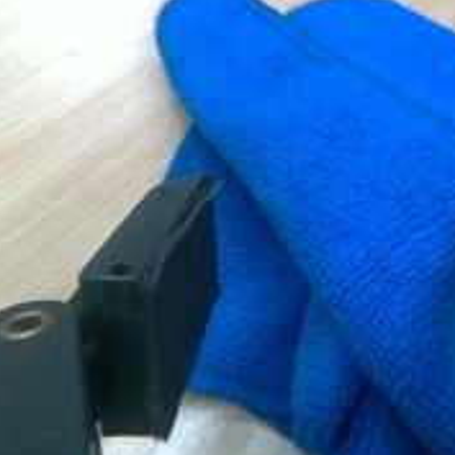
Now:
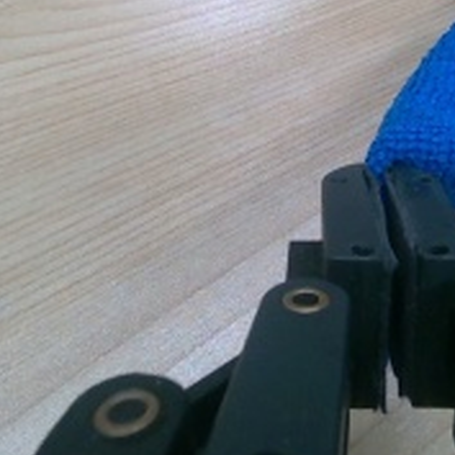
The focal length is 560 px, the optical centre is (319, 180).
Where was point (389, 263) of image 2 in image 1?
on the gripper
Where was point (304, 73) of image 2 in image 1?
out of view
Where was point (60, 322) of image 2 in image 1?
out of view
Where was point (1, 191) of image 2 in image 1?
out of view
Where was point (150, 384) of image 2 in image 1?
on the gripper
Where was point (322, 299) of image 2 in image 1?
on the gripper
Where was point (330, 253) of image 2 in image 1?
on the gripper
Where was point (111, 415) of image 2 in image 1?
on the gripper
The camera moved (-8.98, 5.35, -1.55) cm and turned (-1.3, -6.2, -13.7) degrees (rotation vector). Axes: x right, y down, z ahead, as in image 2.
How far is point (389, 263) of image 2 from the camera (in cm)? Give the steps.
Same point in image 1: it moves with the camera, so can't triangulate
Estimated depth ≈ 7.9 cm
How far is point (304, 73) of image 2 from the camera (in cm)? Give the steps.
Same point in image 1: out of view, so can't triangulate
Estimated depth ≈ 16.4 cm
